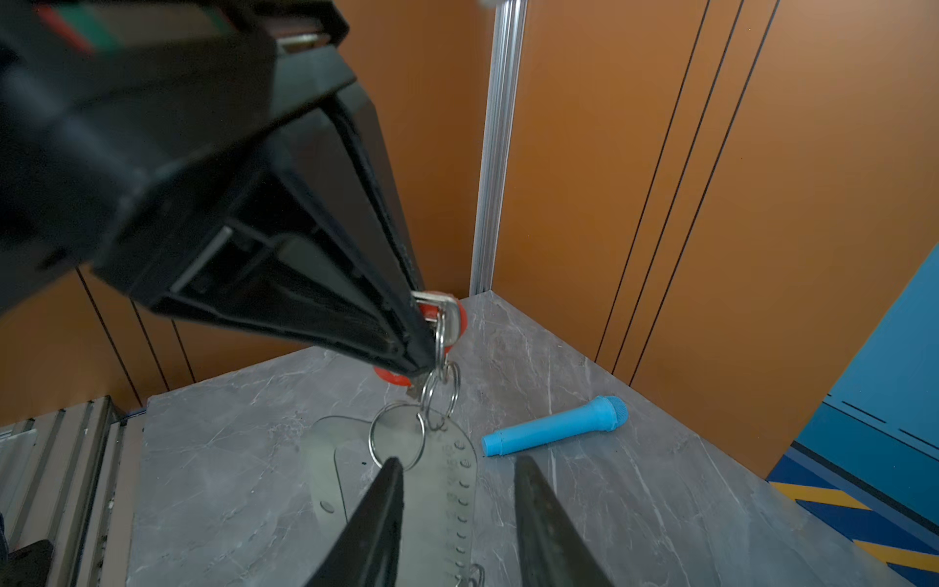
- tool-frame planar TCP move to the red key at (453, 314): left: 0.0 centimetres, up: 3.1 centimetres
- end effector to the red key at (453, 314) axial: 3.0 centimetres
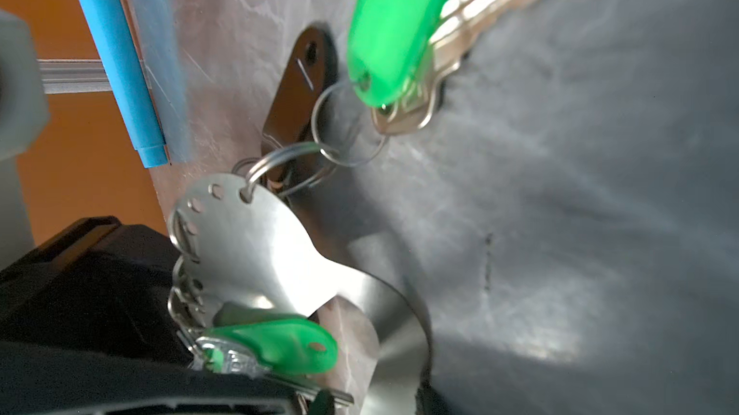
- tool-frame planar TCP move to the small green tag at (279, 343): left: 2.8 centimetres, up: 1.2 centimetres
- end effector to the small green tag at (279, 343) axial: 1.0 centimetres
